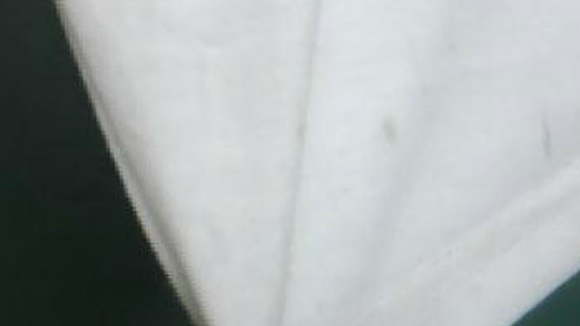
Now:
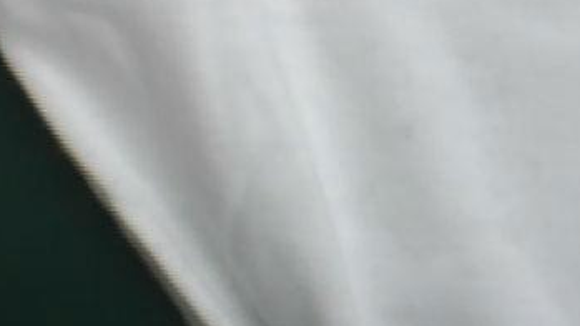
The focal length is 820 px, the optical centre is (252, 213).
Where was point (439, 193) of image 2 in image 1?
out of view
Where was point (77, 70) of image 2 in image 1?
out of view
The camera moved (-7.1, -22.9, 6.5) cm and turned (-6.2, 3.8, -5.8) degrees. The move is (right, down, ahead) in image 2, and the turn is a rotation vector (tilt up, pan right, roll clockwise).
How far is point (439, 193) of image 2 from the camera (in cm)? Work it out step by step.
Same point in image 1: out of view, so can't triangulate
Estimated depth: about 12.2 cm
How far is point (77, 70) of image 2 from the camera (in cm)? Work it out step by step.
Same point in image 1: out of view, so can't triangulate
Estimated depth: about 10.7 cm
